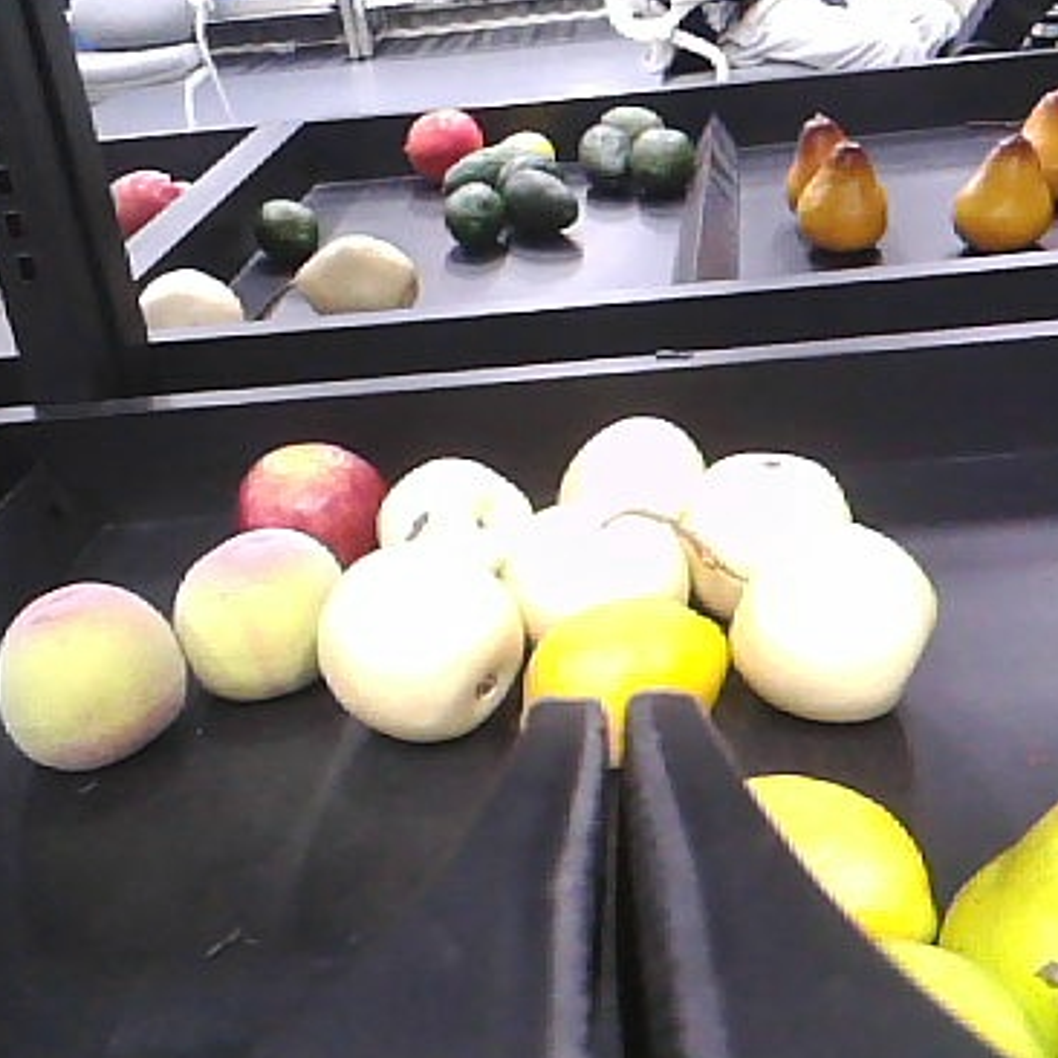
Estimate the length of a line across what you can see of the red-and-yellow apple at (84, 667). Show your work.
Real span: about 7.7 cm
Endpoints: (56, 592), (119, 759)
Apparent span = sqrt((119 - 56)^2 + (759 - 592)^2) = 178 px
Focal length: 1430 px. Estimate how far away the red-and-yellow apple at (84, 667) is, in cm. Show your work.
Depth = focal length * real span / apparent span = 1430 * 7.7 / 178 = 61.9 cm
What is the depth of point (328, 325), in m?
0.91
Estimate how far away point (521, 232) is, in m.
1.31
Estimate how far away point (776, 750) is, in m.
0.57
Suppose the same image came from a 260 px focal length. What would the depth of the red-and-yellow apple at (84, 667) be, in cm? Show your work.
Depth = focal length * real span / apparent span = 260 * 7.7 / 178 = 11.2 cm
